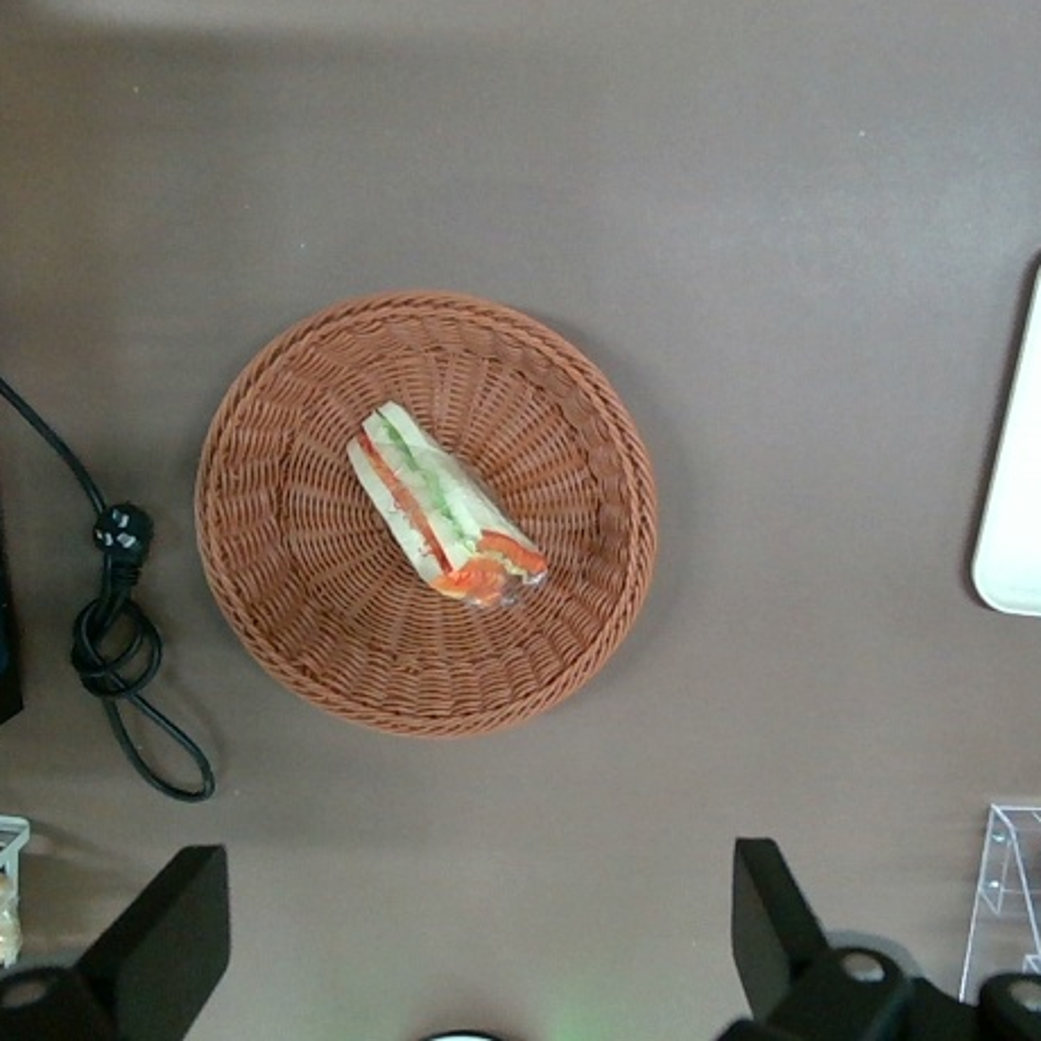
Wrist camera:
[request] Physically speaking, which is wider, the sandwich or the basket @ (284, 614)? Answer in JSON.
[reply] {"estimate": "basket"}
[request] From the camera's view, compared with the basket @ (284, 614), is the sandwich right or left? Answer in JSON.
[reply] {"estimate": "right"}
